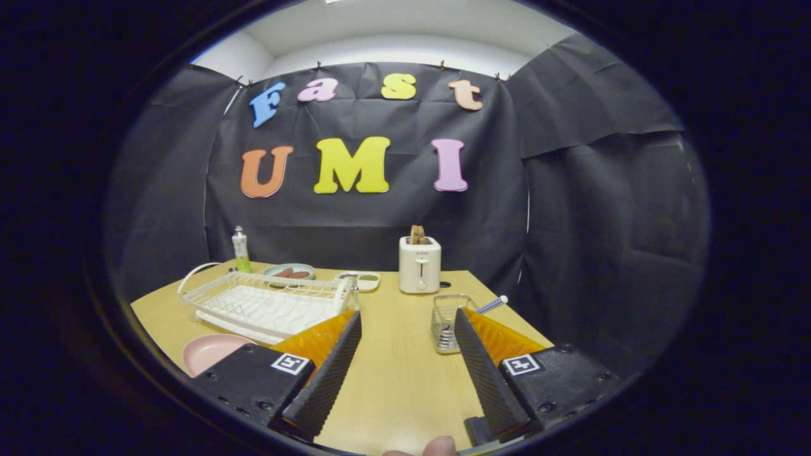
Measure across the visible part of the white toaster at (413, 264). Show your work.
Physical span ~ 12.1 cm
Edges: (399, 264), (440, 264)
Apparent span = 440 - 399 = 41 px
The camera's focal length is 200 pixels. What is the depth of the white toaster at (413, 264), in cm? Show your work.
Distance = focal length * physical span / apparent span = 200 * 12.1 / 41 = 59.0 cm
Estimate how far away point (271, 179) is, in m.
0.812
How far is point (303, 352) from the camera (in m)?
0.074
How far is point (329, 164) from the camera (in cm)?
86.3
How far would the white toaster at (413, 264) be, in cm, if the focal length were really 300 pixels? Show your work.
Distance = focal length * physical span / apparent span = 300 * 12.1 / 41 = 88.5 cm
